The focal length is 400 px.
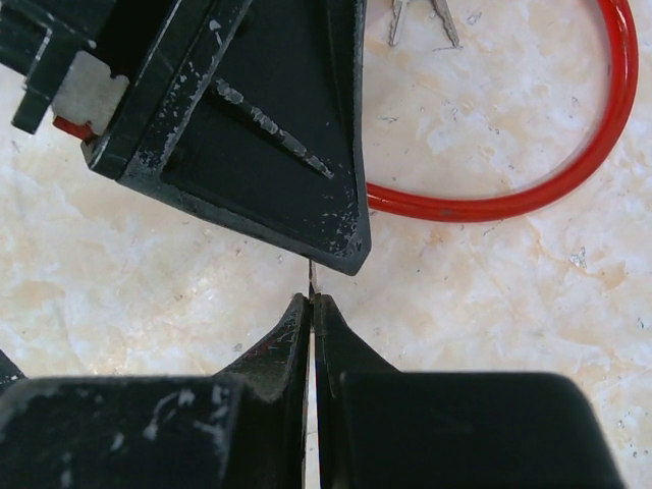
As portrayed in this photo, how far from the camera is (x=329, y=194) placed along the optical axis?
116 mm

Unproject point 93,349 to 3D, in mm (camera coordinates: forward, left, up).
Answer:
(200, 118, -52)

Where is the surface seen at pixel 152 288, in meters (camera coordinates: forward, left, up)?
(0.205, 0.089, -0.021)

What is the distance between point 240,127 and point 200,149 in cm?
1.1

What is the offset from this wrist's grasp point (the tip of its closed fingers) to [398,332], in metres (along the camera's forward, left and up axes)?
(0.072, -0.044, -0.027)

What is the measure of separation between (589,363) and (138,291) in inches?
10.21

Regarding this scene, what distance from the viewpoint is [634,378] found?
0.239 meters

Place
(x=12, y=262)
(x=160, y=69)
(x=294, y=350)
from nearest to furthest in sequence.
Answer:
(x=160, y=69) < (x=294, y=350) < (x=12, y=262)

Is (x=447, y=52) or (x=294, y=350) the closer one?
(x=294, y=350)

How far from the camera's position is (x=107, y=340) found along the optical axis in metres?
0.201

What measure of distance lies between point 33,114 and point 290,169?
5.6 cm

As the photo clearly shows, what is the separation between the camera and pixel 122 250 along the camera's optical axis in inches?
8.01

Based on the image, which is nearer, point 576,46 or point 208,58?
point 208,58

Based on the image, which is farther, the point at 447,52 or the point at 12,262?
the point at 447,52

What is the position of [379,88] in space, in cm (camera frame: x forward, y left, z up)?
(22.3, -3.0, 9.0)

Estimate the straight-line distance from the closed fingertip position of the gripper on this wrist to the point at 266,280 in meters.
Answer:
0.069

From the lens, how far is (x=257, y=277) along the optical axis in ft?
0.694

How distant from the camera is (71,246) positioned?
0.657 feet

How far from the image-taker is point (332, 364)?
83 mm

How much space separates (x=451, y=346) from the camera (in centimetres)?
22.4

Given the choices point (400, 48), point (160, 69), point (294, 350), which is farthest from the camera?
point (400, 48)

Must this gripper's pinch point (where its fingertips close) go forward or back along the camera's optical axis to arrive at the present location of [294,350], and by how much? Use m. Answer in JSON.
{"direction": "back", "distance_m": 0.058}

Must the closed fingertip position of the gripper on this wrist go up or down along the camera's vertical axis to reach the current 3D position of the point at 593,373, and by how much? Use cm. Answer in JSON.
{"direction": "down", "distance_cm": 5.5}

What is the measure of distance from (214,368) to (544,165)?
220 mm

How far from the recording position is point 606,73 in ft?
0.796

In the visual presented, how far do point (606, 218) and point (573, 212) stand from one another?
0.023 meters

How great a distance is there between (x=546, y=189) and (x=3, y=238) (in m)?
0.289
